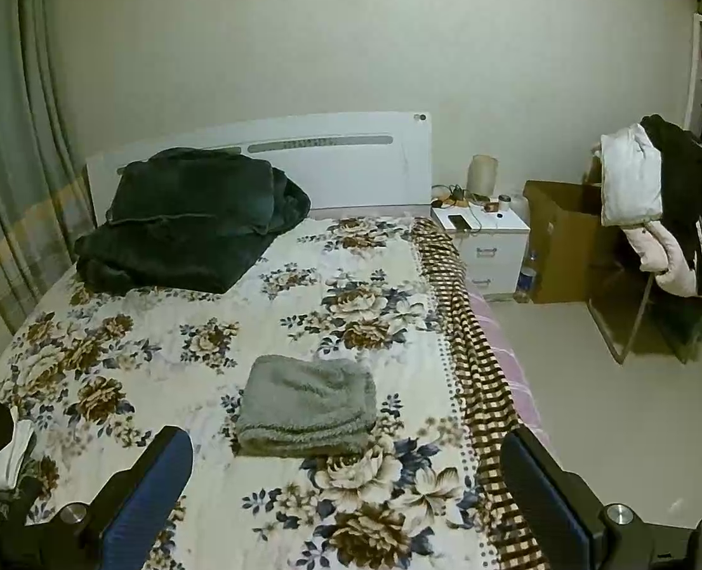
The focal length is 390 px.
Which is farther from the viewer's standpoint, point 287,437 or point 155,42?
point 155,42

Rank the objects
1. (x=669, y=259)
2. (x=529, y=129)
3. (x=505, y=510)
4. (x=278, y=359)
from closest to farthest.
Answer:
1. (x=505, y=510)
2. (x=278, y=359)
3. (x=669, y=259)
4. (x=529, y=129)

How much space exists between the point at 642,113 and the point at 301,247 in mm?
2207

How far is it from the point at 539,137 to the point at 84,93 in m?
2.430

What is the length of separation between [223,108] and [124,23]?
733 millimetres

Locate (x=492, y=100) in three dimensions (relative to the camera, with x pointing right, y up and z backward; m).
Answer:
(0.719, 0.956, -1.748)

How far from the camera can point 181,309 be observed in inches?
48.10

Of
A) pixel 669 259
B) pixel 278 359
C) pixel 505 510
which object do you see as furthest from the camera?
pixel 669 259

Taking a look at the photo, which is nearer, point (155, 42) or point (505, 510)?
point (505, 510)

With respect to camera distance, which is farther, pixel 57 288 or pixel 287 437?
pixel 57 288

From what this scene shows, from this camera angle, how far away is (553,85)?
1687 mm

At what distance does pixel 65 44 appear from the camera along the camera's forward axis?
1317mm

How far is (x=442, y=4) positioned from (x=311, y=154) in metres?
0.998

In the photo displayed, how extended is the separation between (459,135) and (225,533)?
1.935 meters

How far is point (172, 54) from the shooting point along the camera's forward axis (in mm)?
1491

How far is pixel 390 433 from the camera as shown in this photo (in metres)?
0.821

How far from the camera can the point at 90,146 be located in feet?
5.468

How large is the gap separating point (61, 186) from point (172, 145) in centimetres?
63.9

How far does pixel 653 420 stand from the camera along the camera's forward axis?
1.322m

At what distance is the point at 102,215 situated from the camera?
1845 millimetres

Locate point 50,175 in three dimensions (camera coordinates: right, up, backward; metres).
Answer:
(-1.486, 0.590, -1.470)

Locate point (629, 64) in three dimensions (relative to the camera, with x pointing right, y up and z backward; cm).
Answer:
(160.3, 133.1, -156.4)

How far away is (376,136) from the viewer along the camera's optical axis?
1797 mm
